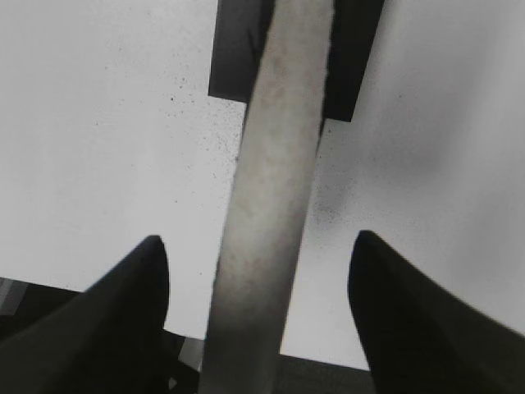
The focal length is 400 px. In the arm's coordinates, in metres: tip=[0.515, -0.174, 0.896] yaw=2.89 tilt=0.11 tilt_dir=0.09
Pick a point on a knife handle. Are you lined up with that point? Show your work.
Knife handle: at (274, 190)
Where the gripper would land: (260, 266)
Offset right in the image ≈ 0.005 m
Offset up in the image ≈ 0.040 m
Image right, in the arm's axes = (cos(yaw), sin(yaw)) = (cos(2.89), sin(2.89)) = (-0.969, 0.249)
Image up, in the arm's axes = (-sin(yaw), cos(yaw)) = (-0.249, -0.969)
Move = offset right × image right + offset up × image up = 0.005 × (-0.969, 0.249) + 0.040 × (-0.249, -0.969) = (-0.015, -0.038) m
Goal = tip + move = (0.515, -0.174) + (-0.015, -0.038) = (0.500, -0.212) m
Distance to move = √((-0.015)² + (-0.038)²) = 0.041 m
Lined up (within 0.02 m)? 0.041 ≥ 0.02, so no
